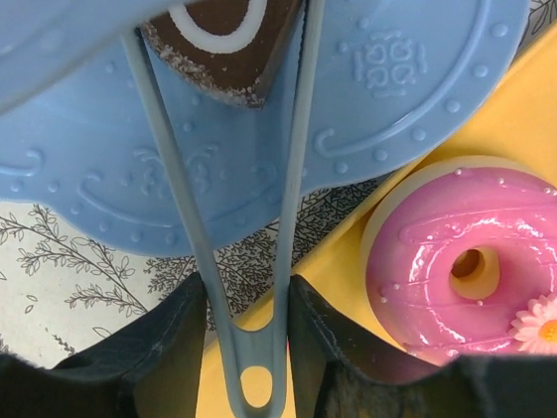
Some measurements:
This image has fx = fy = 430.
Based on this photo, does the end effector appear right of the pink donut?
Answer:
no
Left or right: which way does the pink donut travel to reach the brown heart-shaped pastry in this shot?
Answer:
left
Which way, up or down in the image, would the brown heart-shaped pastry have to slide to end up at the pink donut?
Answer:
down
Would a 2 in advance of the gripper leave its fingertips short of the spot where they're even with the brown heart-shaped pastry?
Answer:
no
